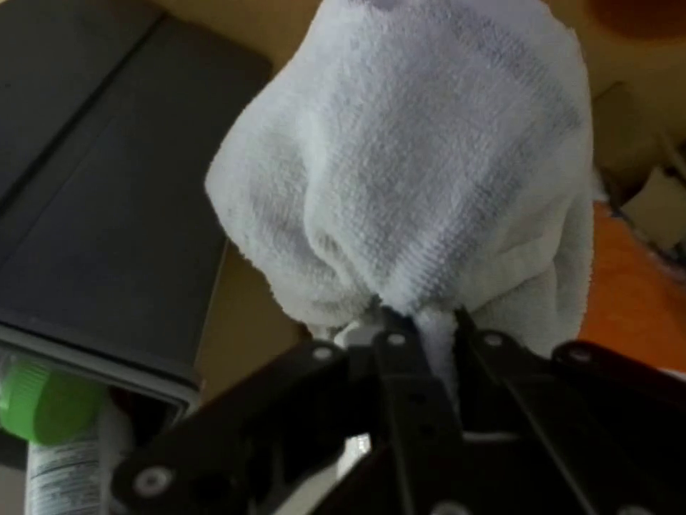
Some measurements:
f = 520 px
**Question:** Distance of the white terry towel at column 428, row 164 relative to pixel column 326, row 239? Use a full sentence.
**Answer:** The distance from pixel column 326, row 239 to the white terry towel at column 428, row 164 is 1.3 inches.

**Question:** The white terry towel at column 428, row 164 — depth? Use a full sentence.
**Answer:** Relative to the camera, the white terry towel at column 428, row 164 sits at a depth of 5.2 inches.

**Question:** Between pixel column 534, row 101 and pixel column 168, row 218, which is further from where the shot was taken? Use a full sentence.
**Answer:** In terms of distance to the camera, between pixel column 168, row 218 and pixel column 534, row 101 the larger belongs to pixel column 168, row 218.

**Question:** I'm trying to tell which is farther from the camera, pixel column 326, row 239 or pixel column 246, row 478. Use a full sentence.
**Answer:** Between pixel column 326, row 239 and pixel column 246, row 478, the object deeper in the scene is pixel column 326, row 239.

**Question:** Does pixel column 437, row 365 sit beyond the 10 inches mark from the camera?
**Answer:** no

**Question:** How far does pixel column 189, row 134 lie from the point of view of this shot? Use a full sentence.
**Answer:** In camera coordinates, pixel column 189, row 134 has a depth of 13.5 inches.

**Question:** Need depth of pixel column 251, row 411 from the camera. Use a full sentence.
**Answer:** From the viewpoint of this photo, pixel column 251, row 411 is 3.9 inches away.

**Question:** What is the distance between pixel column 189, row 134 and pixel column 251, row 411, measured point to point? Use a full sentence.
**Answer:** The 3D distance between pixel column 189, row 134 and pixel column 251, row 411 comes to 11.1 inches.

